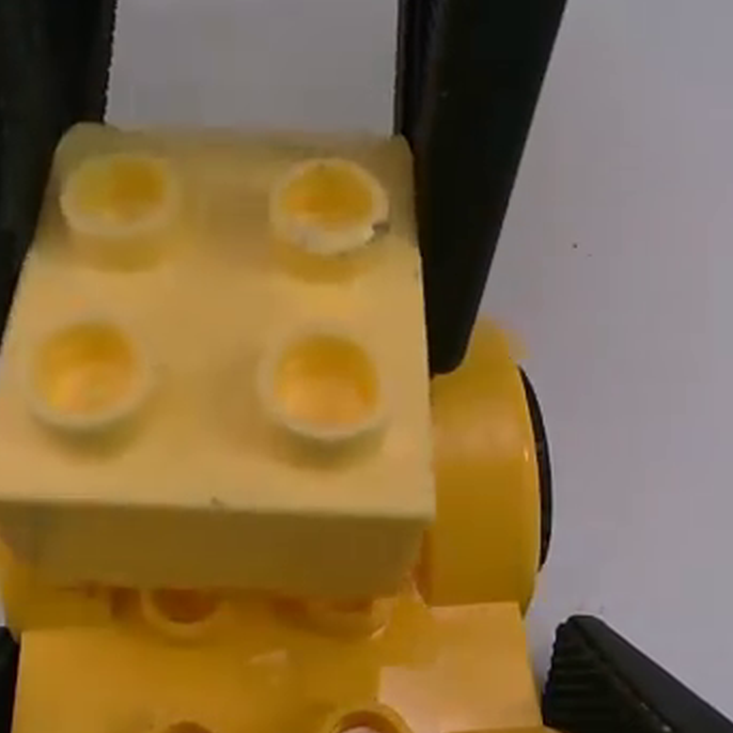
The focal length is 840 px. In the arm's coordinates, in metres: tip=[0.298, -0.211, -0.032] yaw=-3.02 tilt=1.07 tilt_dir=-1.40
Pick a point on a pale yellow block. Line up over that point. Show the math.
Pale yellow block: pixel (206, 381)
Spot straight below the gripper: (292, 669)
Gap right in the picture ~ -0.003 m
Gap up in the picture ~ 0.009 m
Picture right, in the arm's axes = (cos(yaw), sin(yaw)) = (cos(-3.02), sin(-3.02)) = (-0.993, -0.121)
Picture up, in the arm's axes = (-sin(yaw), cos(yaw)) = (0.121, -0.993)
Move = gap right * picture right + gap up * picture up = -0.003 * (-0.993, -0.121) + 0.009 * (0.121, -0.993) = (0.004, -0.009) m
Target = tip + move = (0.298, -0.211) + (0.004, -0.009) = (0.302, -0.220) m
Distance to move = sqrt(0.004**2 + (-0.009)**2) = 0.010 m
Lined up already (within 0.02 m)? 0.010 < 0.02, so yes
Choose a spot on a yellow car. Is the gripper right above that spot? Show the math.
Yellow car: pixel (484, 486)
Spot straight below the gripper: (292, 669)
Gap right in the picture ~ 0.021 m
Gap up in the picture ~ 0.012 m
Picture right, in the arm's axes = (cos(yaw), sin(yaw)) = (cos(-3.02), sin(-3.02)) = (-0.993, -0.121)
Picture up, in the arm's axes = (-sin(yaw), cos(yaw)) = (0.121, -0.993)
Move = gap right * picture right + gap up * picture up = 0.021 * (-0.993, -0.121) + 0.012 * (0.121, -0.993) = (-0.019, -0.014) m
Target = tip + move = (0.298, -0.211) + (-0.019, -0.014) = (0.279, -0.225) m
Distance to move = sqrt((-0.019)**2 + (-0.014)**2) = 0.024 m
Lined up (within 0.02 m)? 0.024 >= 0.02, so no
